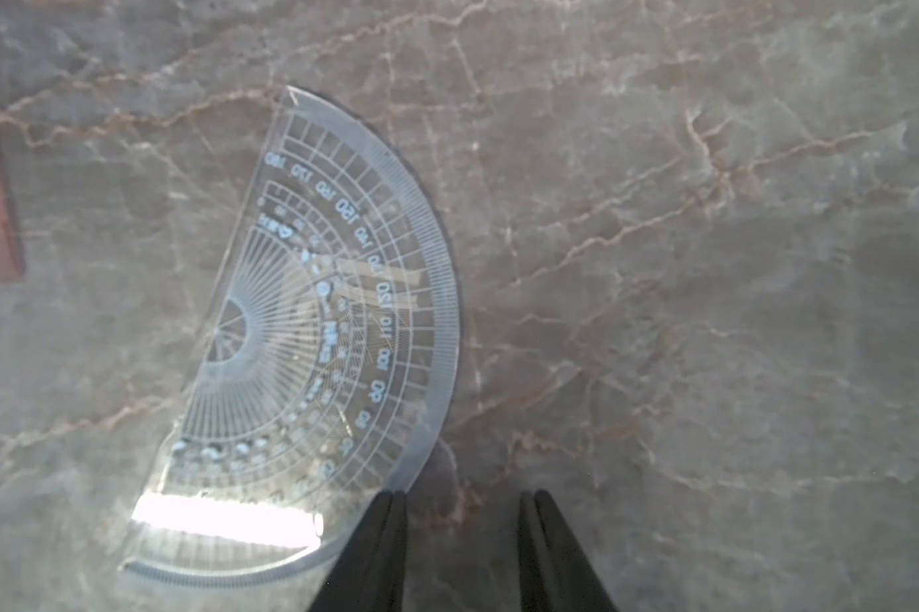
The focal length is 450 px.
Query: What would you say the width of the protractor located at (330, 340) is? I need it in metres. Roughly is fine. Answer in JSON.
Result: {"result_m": 0.06}
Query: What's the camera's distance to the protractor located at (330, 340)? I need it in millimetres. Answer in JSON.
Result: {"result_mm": 101}
